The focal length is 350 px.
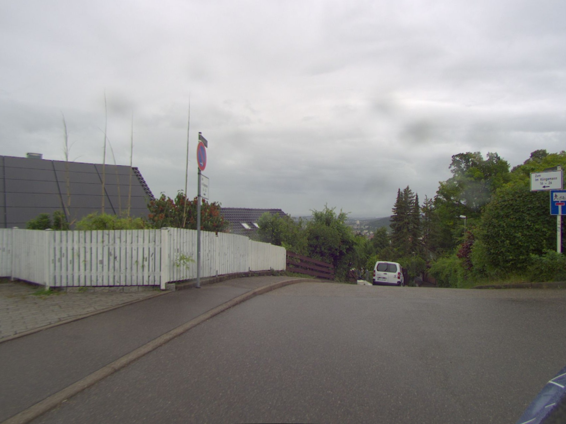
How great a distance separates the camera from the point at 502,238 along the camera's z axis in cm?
1023

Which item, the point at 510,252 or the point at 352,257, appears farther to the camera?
the point at 352,257

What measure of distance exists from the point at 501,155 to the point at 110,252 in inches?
3415

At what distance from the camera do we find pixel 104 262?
6366mm

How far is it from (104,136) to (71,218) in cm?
165

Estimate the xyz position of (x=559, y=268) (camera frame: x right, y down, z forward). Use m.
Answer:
(6.82, 1.35, 8.79)

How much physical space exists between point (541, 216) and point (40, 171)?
701 inches

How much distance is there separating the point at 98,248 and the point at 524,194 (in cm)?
1107

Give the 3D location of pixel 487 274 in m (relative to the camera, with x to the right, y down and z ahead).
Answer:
(7.28, 2.15, 12.62)

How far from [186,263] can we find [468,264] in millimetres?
12504

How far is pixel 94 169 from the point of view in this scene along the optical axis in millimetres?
16204

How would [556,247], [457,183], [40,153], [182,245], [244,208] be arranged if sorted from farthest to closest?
[457,183] > [244,208] > [40,153] > [556,247] > [182,245]

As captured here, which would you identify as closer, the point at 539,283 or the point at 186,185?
the point at 186,185

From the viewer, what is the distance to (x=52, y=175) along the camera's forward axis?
47.6 feet

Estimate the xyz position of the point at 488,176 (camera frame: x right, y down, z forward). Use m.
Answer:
(43.50, -7.26, 75.01)

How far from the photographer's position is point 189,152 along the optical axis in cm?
703

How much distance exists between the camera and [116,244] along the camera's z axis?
6387 millimetres

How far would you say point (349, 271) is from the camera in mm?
25554

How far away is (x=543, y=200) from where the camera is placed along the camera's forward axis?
9.83m

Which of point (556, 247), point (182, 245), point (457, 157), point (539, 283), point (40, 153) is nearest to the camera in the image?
point (182, 245)

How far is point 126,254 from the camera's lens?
635 cm

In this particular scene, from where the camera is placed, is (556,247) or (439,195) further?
(439,195)

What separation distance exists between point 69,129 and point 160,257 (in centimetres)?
299
